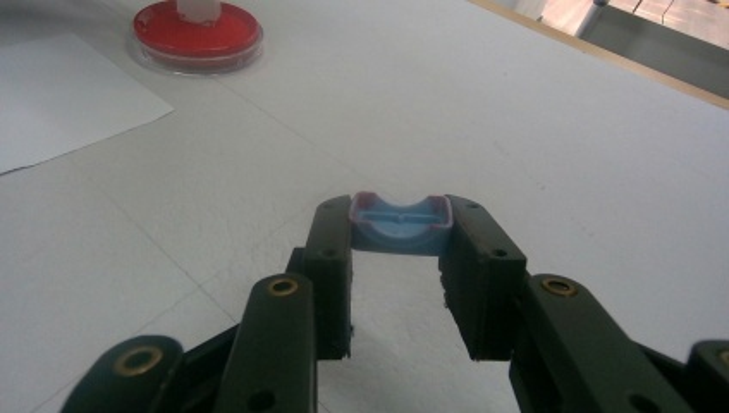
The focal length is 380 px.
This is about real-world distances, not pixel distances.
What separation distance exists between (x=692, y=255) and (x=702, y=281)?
1.7cm

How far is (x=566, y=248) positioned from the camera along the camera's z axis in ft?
0.60

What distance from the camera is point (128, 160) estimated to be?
17.3 centimetres

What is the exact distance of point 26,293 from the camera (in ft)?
0.41

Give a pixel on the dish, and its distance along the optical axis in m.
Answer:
[198,42], 0.227 m

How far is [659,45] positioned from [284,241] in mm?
1724

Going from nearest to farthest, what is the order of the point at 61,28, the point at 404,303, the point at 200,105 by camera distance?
the point at 404,303
the point at 200,105
the point at 61,28

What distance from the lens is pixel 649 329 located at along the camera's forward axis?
0.16 meters

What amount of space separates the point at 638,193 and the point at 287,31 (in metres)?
0.26

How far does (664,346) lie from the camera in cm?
15.4

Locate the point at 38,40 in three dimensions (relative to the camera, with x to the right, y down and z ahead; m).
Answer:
(-0.196, -0.099, 0.224)

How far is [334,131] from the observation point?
21.2 centimetres

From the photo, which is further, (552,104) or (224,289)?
(552,104)

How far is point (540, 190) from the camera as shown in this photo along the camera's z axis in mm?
209

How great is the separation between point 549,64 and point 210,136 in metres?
0.28

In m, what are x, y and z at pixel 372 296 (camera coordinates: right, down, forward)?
(0.003, 0.036, 0.148)

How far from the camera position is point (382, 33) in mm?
308

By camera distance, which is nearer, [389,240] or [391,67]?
[389,240]
